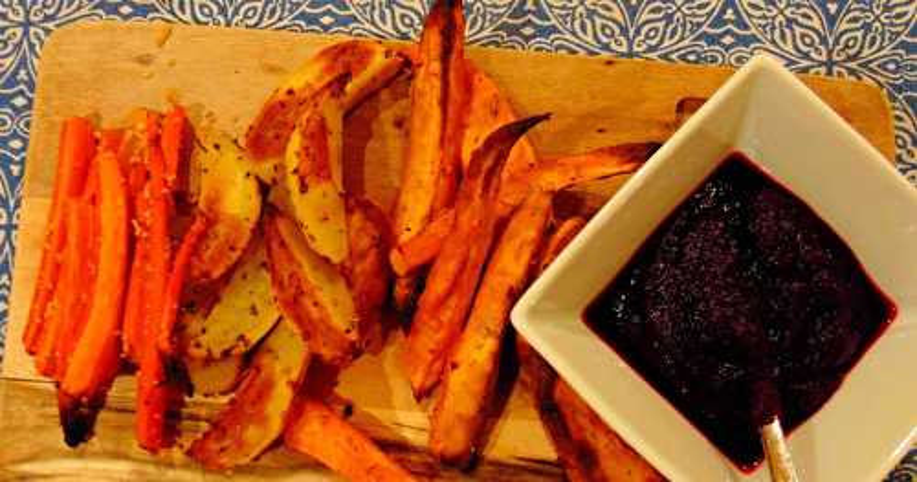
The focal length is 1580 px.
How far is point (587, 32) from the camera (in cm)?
60.7
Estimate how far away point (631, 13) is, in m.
0.608
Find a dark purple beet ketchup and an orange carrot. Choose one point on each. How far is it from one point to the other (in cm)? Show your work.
Dark purple beet ketchup: pixel (741, 308), depth ≈ 49.4 cm
Orange carrot: pixel (151, 305), depth ≈ 53.7 cm
Difference across the image ≈ 19.3 cm
Depth difference = 53.7 - 49.4 = 4.3 cm
Straight-line distance = √(difference across the image² + depth difference²) = √(19.3² + 4.3²) = 19.8 cm
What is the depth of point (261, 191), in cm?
53.4
